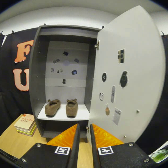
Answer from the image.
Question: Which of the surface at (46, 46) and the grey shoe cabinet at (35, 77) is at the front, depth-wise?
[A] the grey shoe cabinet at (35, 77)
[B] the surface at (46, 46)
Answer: [A] the grey shoe cabinet at (35, 77)

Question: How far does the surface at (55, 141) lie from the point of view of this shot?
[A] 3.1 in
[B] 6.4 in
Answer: [A] 3.1 in

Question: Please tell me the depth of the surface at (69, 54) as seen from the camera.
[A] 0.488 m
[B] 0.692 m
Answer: [B] 0.692 m

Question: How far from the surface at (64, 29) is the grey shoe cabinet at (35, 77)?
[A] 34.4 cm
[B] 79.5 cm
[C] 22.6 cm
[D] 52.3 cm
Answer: [A] 34.4 cm

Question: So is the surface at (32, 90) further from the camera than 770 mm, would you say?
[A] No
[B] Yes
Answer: [A] No

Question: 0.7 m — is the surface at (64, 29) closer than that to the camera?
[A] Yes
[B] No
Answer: [A] Yes

